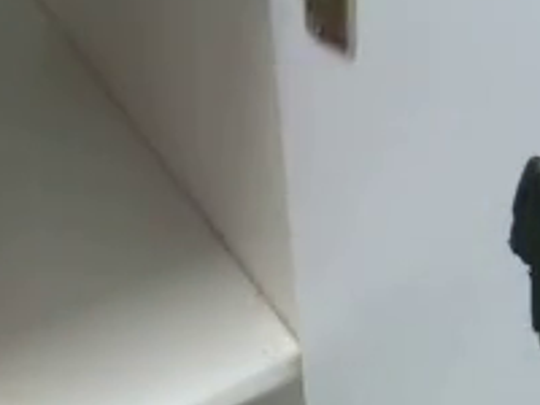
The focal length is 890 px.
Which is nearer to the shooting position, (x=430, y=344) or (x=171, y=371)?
(x=430, y=344)

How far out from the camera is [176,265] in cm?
46.8

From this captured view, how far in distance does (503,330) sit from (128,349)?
0.689 feet

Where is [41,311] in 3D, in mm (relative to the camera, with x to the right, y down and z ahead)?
(-121, 58, 450)

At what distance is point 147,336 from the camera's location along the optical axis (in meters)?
0.437

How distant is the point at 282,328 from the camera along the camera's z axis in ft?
1.427

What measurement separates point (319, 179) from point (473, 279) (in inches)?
2.75

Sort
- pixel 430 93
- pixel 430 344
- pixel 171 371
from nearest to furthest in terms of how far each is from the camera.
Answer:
pixel 430 93 < pixel 430 344 < pixel 171 371

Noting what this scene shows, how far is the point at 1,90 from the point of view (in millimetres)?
592

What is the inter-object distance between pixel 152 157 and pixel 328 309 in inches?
7.87

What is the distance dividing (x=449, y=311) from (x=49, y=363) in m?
0.216

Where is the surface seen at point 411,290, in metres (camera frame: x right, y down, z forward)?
(0.046, 0.030, 0.310)

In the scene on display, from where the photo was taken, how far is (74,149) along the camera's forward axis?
0.542 meters

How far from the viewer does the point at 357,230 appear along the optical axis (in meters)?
0.320

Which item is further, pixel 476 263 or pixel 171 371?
pixel 171 371

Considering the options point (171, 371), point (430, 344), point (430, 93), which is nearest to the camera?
point (430, 93)

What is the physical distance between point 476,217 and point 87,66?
402 mm

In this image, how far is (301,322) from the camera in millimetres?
401

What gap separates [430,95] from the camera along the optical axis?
9.90 inches

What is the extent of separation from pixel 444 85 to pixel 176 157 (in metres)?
0.262

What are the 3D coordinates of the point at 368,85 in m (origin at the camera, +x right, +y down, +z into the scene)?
(0.028, -0.035, 0.271)

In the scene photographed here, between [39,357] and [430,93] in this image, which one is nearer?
[430,93]

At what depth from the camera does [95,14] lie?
0.520 metres
